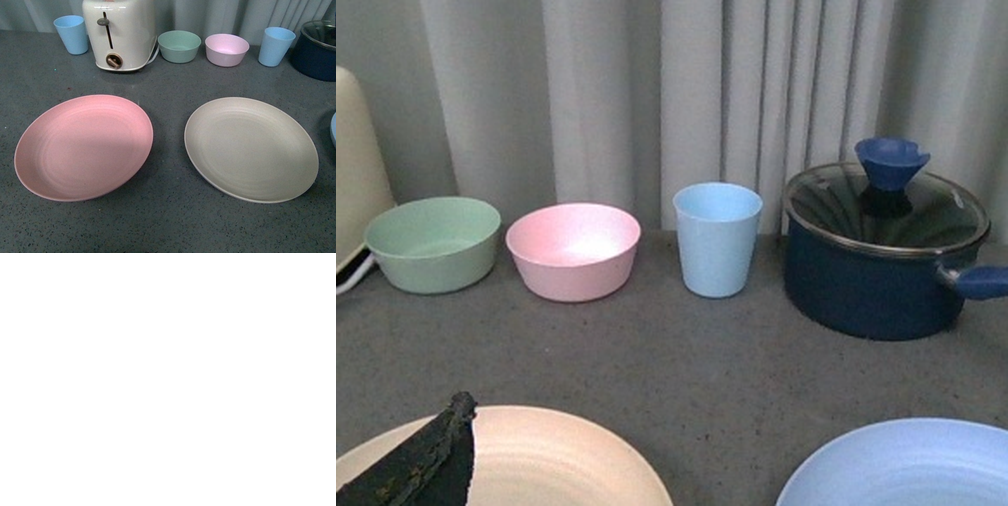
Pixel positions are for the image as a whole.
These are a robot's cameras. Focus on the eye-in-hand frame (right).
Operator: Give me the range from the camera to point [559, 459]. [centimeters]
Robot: 41.4
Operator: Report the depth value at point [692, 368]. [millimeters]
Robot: 515
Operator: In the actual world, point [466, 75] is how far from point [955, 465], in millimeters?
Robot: 523
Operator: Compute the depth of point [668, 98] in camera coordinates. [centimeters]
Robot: 64.3
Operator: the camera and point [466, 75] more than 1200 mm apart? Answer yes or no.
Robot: no
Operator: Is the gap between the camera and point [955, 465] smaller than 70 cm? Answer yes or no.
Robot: yes
